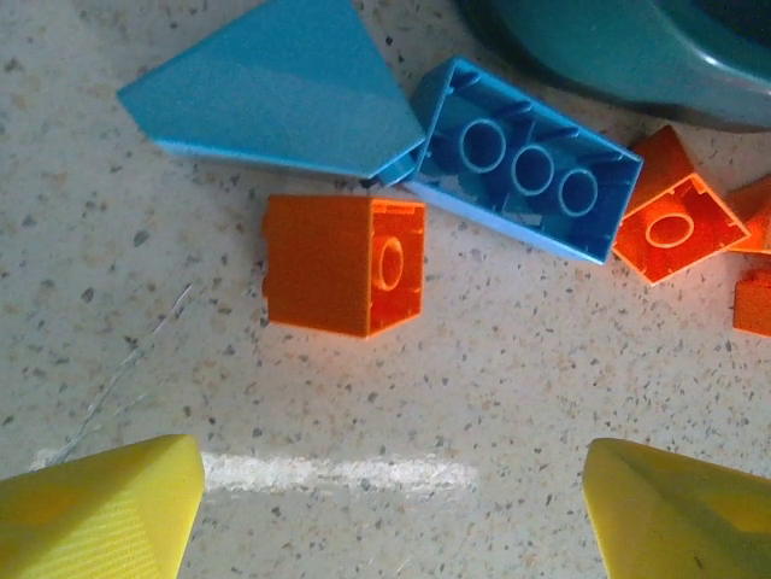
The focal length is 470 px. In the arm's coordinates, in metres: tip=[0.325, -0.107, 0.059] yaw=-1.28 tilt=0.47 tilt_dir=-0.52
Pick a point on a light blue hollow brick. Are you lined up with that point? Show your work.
Light blue hollow brick: pixel (525, 174)
Spot straight below the gripper: (335, 381)
Offset right in the image ≈ 0.050 m
Offset up in the image ≈ 0.059 m
Image right, in the arm's axes = (cos(yaw), sin(yaw)) = (cos(-1.28), sin(-1.28)) = (0.287, -0.958)
Image up, in the arm's axes = (-sin(yaw), cos(yaw)) = (0.958, 0.287)
Move = offset right * image right + offset up * image up = 0.050 * (0.287, -0.958) + 0.059 * (0.958, 0.287) = (0.071, -0.031) m
Target = tip + move = (0.325, -0.107) + (0.071, -0.031) = (0.396, -0.138) m
Distance to move = sqrt(0.071^2 + (-0.031)^2) = 0.077 m
Lined up (within 0.02 m)? 0.077 >= 0.02, so no
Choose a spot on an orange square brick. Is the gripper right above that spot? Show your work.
Orange square brick: pixel (346, 265)
Spot straight below the gripper: (335, 381)
Offset right in the image ≈ -0.002 m
Offset up in the image ≈ 0.037 m
Image right, in the arm's axes = (cos(yaw), sin(yaw)) = (cos(-1.28), sin(-1.28)) = (0.287, -0.958)
Image up, in the arm's axes = (-sin(yaw), cos(yaw)) = (0.958, 0.287)
Move = offset right * image right + offset up * image up = -0.002 * (0.287, -0.958) + 0.037 * (0.958, 0.287) = (0.035, 0.013) m
Target = tip + move = (0.325, -0.107) + (0.035, 0.013) = (0.360, -0.094) m
Distance to move = sqrt(0.035^2 + 0.013^2) = 0.037 m
Lined up (within 0.02 m)? 0.037 >= 0.02, so no
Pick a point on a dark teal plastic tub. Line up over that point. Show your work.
Dark teal plastic tub: pixel (627, 47)
Spot straight below the gripper: (335, 381)
Offset right in the image ≈ 0.047 m
Offset up in the image ≈ 0.081 m
Image right, in the arm's axes = (cos(yaw), sin(yaw)) = (cos(-1.28), sin(-1.28)) = (0.287, -0.958)
Image up, in the arm's axes = (-sin(yaw), cos(yaw)) = (0.958, 0.287)
Move = offset right * image right + offset up * image up = 0.047 * (0.287, -0.958) + 0.081 * (0.958, 0.287) = (0.091, -0.022) m
Target = tip + move = (0.325, -0.107) + (0.091, -0.022) = (0.416, -0.129) m
Distance to move = sqrt(0.091^2 + (-0.022)^2) = 0.094 m
Lined up already (within 0.02 m)? 0.094 >= 0.02, so no
